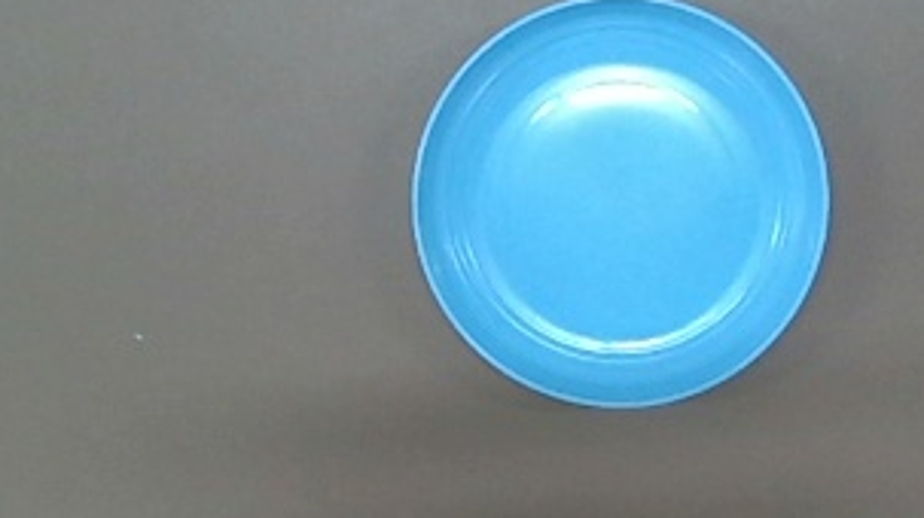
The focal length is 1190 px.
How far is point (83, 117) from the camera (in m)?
0.584
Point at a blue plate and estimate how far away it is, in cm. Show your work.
Position in the image: (623, 199)
Opposite edges: (413, 201), (830, 201)
Size in pixels = 830 − 413 = 417 px
True size ≈ 19.8 cm
Distance = focal length × true size / size in pixels = 1190 × 19.8 / 417 = 56.5 cm
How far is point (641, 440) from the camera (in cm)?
60.0
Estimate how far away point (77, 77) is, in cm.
58.2
